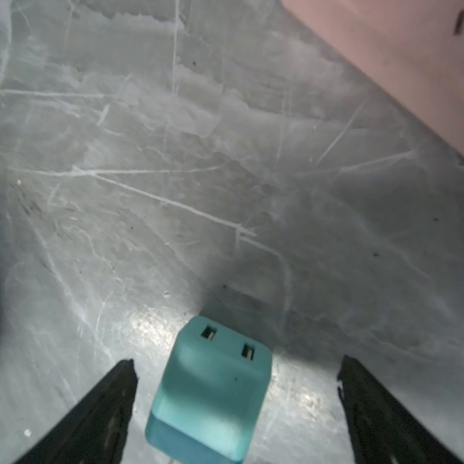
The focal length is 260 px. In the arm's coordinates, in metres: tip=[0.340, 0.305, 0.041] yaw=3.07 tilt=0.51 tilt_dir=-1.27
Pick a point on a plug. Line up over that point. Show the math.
Plug: pixel (211, 397)
Where the gripper would land: (231, 374)
Offset right in the image: about -0.007 m
Offset up in the image: about -0.006 m
Image right, in the arm's axes = (cos(yaw), sin(yaw)) = (cos(3.07), sin(3.07)) = (-0.997, 0.072)
Image up, in the arm's axes = (-sin(yaw), cos(yaw)) = (-0.072, -0.997)
Move = offset right * image right + offset up * image up = -0.007 * (-0.997, 0.072) + (-0.006) * (-0.072, -0.997) = (0.007, 0.005) m
Goal = tip + move = (0.340, 0.305) + (0.007, 0.005) = (0.347, 0.310) m
Distance to move = sqrt(0.007^2 + 0.005^2) = 0.009 m
Already lined up (within 0.02 m)? 0.009 < 0.02, so yes
